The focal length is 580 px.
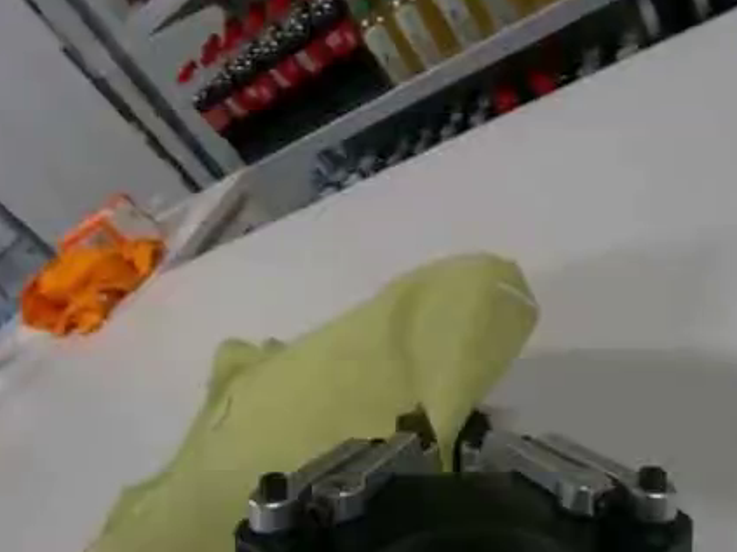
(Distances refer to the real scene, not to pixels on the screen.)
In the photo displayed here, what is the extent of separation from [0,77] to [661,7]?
2.483 metres

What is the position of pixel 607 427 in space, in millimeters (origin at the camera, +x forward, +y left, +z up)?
(215, -94, -59)

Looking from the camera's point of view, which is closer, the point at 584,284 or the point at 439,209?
the point at 584,284

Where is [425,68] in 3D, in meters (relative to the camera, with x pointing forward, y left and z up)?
(1.047, -0.106, 0.371)

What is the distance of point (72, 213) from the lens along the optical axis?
9.131 ft

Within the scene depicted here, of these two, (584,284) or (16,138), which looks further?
(16,138)

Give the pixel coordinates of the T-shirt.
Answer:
[337, 406]

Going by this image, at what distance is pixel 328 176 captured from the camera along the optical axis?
1425 mm

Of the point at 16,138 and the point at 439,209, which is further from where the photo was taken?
the point at 16,138

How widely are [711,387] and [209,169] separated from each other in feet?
7.254

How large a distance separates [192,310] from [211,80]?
0.760 meters

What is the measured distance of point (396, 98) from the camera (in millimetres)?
1069

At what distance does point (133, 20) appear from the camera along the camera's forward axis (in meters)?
1.204

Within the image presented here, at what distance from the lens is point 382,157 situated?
4.314 feet

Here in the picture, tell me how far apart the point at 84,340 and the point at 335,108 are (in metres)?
0.629

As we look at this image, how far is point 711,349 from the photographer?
21.1 centimetres

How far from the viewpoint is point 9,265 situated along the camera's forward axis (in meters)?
3.149

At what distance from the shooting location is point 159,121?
2160 mm
